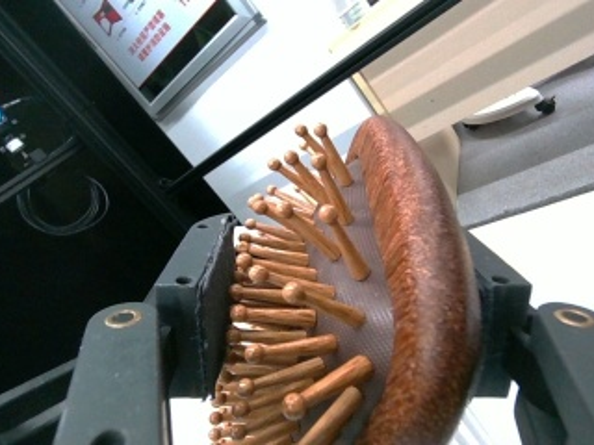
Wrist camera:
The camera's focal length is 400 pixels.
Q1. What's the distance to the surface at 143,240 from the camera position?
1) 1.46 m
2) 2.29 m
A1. 1

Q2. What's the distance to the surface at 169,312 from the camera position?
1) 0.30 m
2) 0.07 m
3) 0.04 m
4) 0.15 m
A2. 2

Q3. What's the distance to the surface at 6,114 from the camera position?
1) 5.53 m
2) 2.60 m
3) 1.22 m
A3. 3

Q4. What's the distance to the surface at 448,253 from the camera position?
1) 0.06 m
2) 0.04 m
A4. 1

